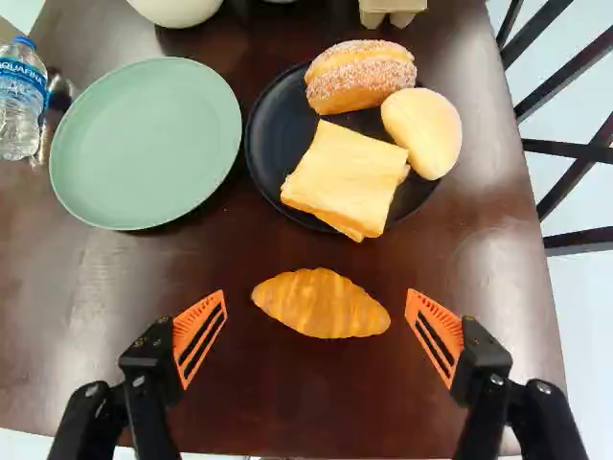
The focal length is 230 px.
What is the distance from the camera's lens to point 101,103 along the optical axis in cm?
30.9

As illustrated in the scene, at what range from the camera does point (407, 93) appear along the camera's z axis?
25.5 centimetres

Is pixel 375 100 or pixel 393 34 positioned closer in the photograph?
pixel 375 100

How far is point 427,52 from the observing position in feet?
1.090

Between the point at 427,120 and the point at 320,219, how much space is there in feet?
0.514

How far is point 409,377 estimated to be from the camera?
23.9cm

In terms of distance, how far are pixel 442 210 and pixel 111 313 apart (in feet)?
1.344

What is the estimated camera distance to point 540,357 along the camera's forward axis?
0.237m

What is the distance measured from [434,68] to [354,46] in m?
0.144

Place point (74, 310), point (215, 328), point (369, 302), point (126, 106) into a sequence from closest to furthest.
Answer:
point (215, 328) < point (369, 302) < point (74, 310) < point (126, 106)

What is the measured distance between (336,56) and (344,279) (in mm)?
255

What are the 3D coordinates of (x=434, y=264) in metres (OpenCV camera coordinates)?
(0.137, 0.027, 0.264)

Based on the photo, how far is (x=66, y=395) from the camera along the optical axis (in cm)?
24.1

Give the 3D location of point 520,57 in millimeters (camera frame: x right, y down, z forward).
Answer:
(1096, -982, 1178)

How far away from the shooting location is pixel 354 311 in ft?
0.724

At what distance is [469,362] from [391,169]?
7.50 inches

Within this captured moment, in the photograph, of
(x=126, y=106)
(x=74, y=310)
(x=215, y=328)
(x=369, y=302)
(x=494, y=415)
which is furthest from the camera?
(x=126, y=106)

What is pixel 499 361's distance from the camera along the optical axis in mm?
104

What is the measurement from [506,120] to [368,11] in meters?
0.245

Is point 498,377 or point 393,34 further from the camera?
point 393,34

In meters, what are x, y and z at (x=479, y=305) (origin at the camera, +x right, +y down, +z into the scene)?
(0.182, 0.072, 0.253)

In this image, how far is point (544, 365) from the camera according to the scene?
235mm

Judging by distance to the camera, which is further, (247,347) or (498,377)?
(247,347)
